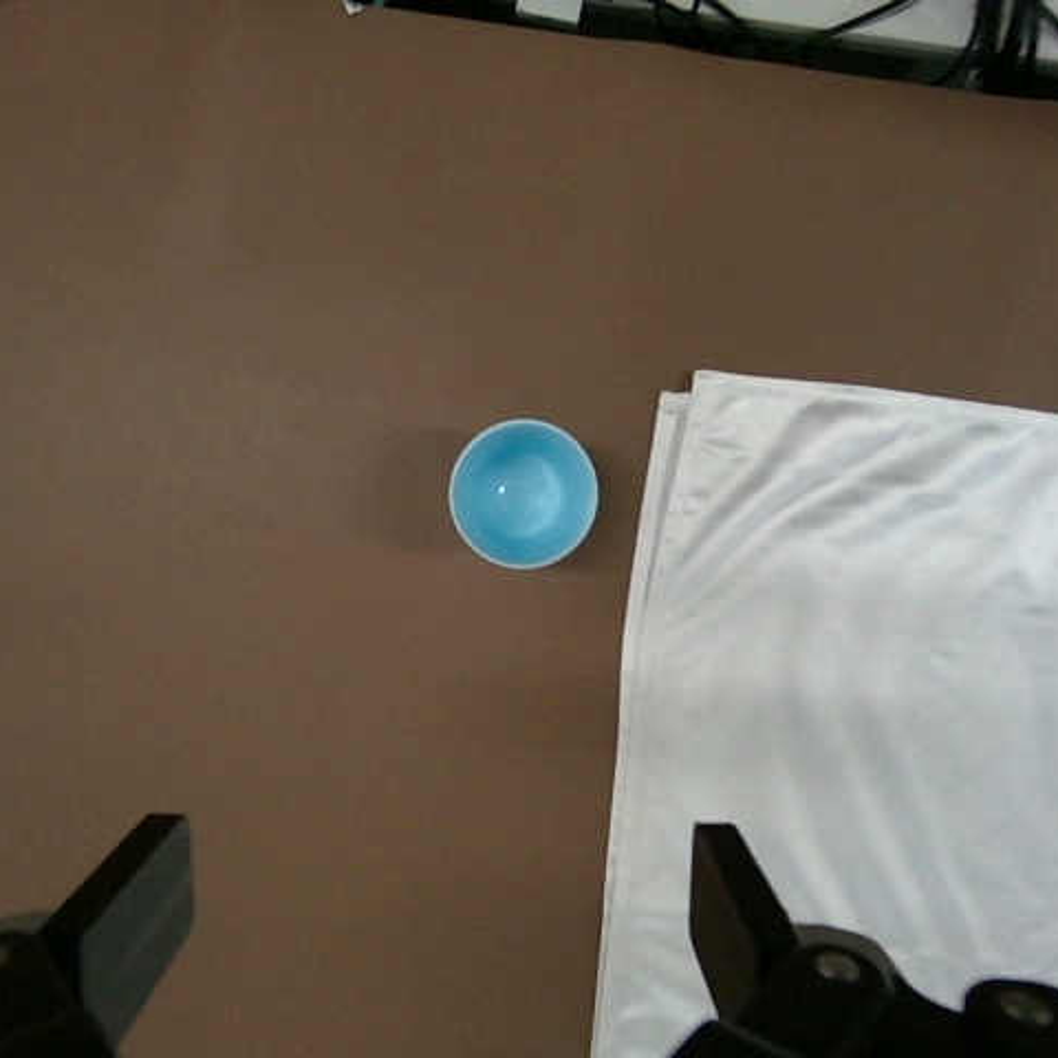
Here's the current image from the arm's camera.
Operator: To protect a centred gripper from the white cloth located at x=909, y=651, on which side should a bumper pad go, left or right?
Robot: right
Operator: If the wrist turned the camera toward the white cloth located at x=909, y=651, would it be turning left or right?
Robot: right
